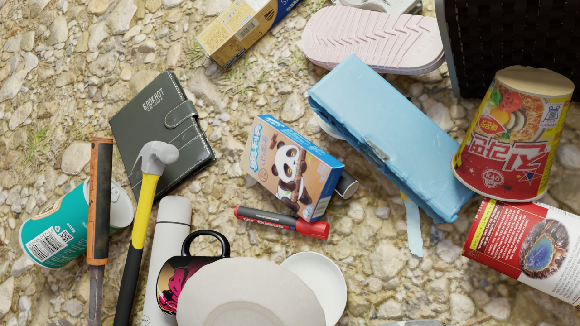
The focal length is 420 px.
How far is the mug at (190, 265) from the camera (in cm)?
57.4
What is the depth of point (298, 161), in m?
0.56
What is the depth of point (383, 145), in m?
0.49
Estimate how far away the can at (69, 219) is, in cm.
68.6
